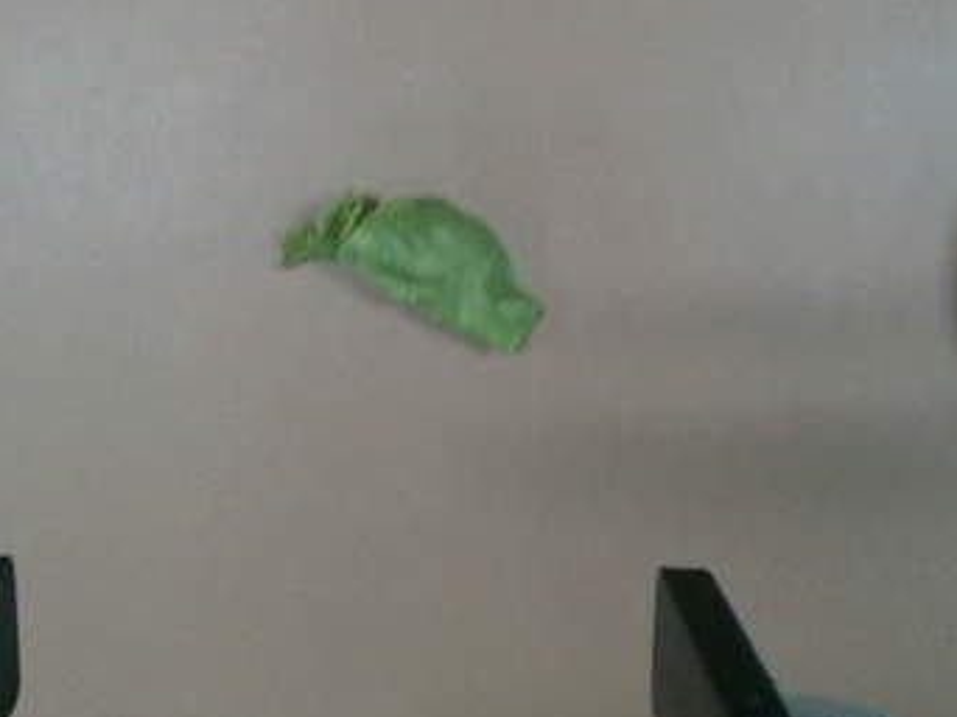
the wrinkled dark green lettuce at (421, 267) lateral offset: Right by 1.7 cm.
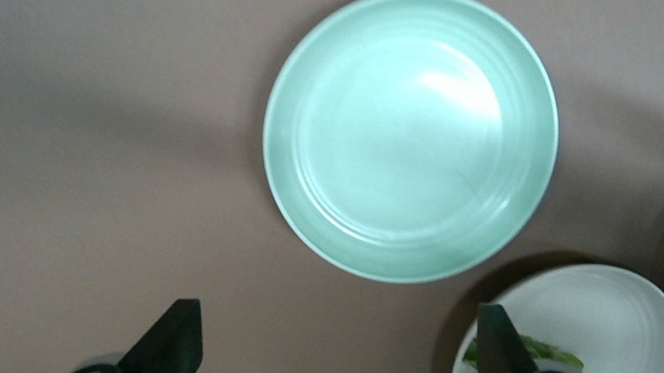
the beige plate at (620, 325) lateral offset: Right by 21.7 cm.
